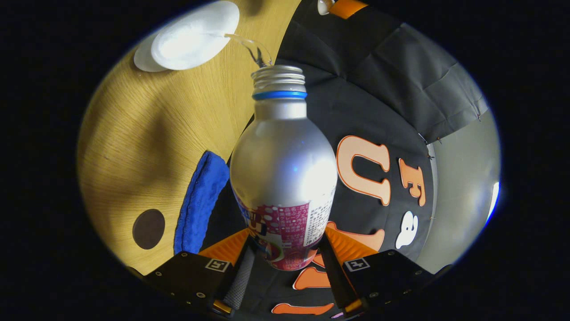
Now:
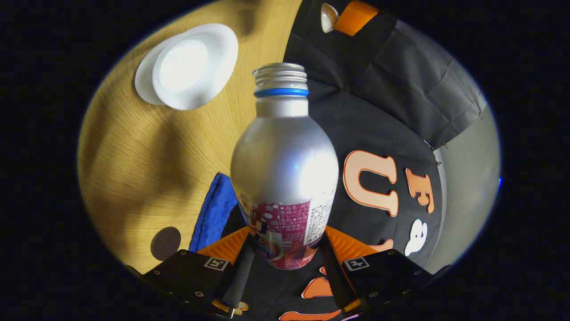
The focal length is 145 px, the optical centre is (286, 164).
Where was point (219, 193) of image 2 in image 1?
[207, 172]
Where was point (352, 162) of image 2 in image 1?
[346, 147]
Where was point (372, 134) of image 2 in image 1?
[366, 122]
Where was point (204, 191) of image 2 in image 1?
[191, 170]
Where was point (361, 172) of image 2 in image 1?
[354, 157]
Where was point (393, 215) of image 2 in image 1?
[385, 204]
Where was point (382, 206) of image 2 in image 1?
[374, 193]
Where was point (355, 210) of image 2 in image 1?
[347, 196]
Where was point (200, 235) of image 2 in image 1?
[186, 219]
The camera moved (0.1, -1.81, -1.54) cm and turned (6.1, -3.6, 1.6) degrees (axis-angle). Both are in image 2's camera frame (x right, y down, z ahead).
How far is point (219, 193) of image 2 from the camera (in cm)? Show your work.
Match in image 1: (207, 172)
Lens distortion: too large to triangulate
Depth ≈ 28.0 cm
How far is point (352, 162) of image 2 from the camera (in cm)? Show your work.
Match in image 1: (346, 147)
Lens distortion: small
Corrected for the turn = (346, 147) rotated by (-6.1, 3.6, -1.6) degrees = (356, 160)
Parallax in x = 356 - 352 = 4 px, too small to triangulate
Depth ≈ 64.8 cm
